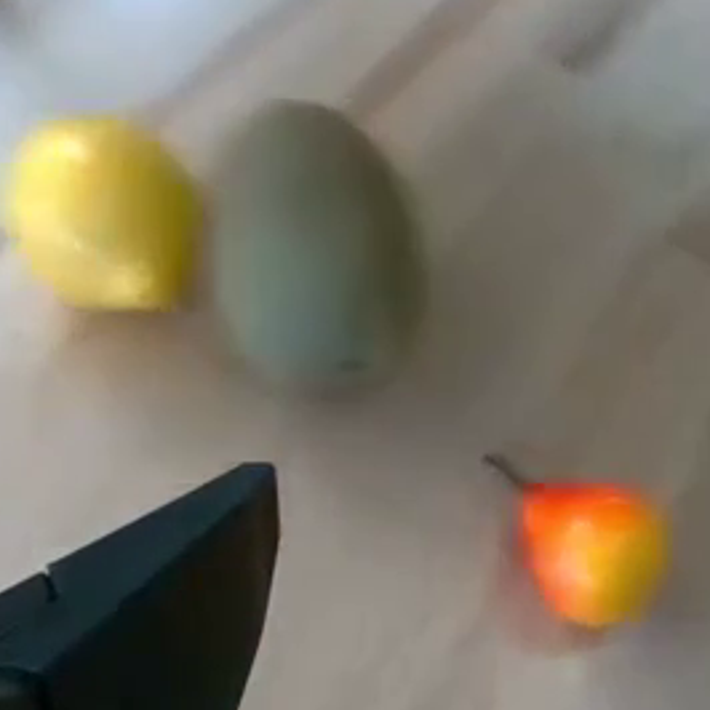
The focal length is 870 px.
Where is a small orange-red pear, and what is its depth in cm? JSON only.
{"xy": [591, 551], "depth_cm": 18.3}
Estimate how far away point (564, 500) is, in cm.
19.3
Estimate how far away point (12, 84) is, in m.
0.247
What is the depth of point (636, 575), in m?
0.185
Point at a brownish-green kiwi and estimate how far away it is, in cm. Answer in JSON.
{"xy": [316, 244], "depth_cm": 18.7}
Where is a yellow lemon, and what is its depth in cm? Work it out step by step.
Location: (100, 212)
Edge pixels: (98, 116), (98, 308)
Size in the image = 308 - 116 = 192 px
Actual size ~ 4.4 cm
Depth = focal length * actual size / size in the image = 870 * 4.4 / 192 = 19.9 cm
